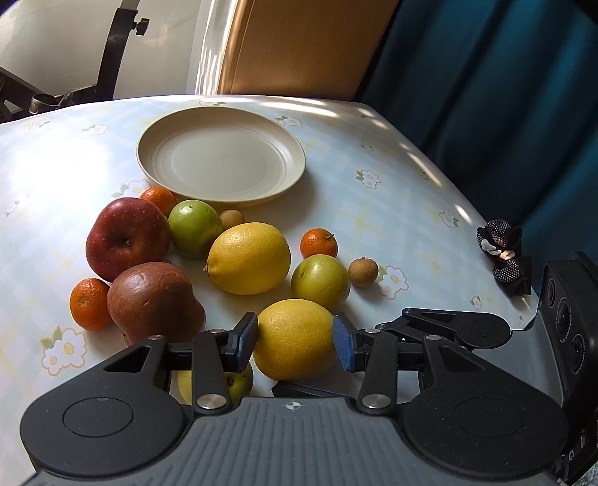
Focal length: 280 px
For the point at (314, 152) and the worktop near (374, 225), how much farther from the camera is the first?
5.9 centimetres.
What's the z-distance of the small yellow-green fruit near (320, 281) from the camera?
20.5 centimetres.
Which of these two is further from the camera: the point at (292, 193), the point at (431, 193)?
The point at (431, 193).
